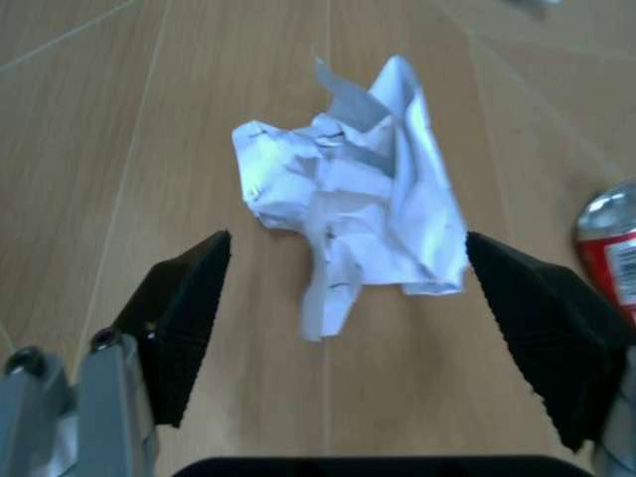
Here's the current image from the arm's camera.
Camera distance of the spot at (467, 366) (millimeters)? 224
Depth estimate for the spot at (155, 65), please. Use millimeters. 276
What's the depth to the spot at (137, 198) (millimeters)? 237
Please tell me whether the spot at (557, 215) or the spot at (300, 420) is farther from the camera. spot at (557, 215)
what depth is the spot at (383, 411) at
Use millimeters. 210
